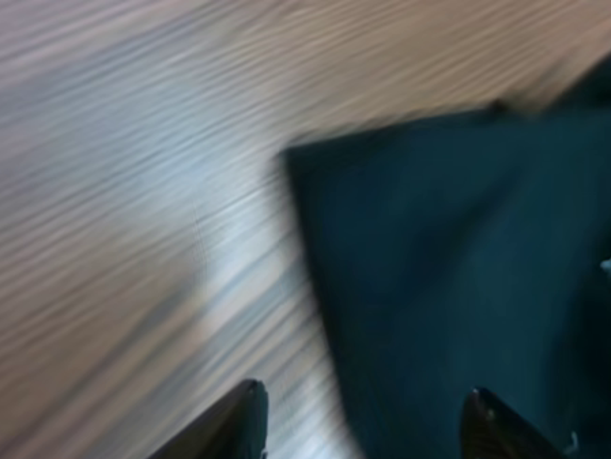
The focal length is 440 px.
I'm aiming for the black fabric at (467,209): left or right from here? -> Right, I think.
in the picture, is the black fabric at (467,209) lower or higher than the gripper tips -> The black fabric at (467,209) is higher in the picture.
